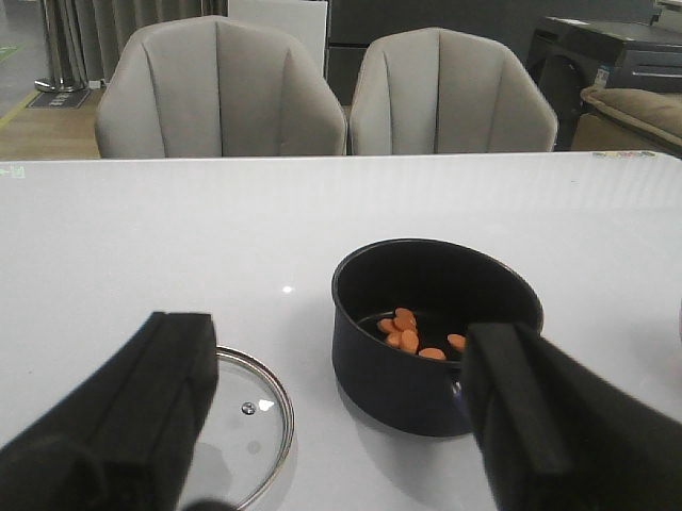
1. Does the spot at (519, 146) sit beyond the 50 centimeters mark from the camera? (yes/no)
yes
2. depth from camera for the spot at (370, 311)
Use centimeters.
51.5 centimeters
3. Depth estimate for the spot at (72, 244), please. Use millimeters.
612 millimeters
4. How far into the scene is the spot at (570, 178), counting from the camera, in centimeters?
90.2 centimeters
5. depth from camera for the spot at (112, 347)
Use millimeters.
472 millimeters
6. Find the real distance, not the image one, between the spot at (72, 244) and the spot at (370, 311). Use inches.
14.2 inches
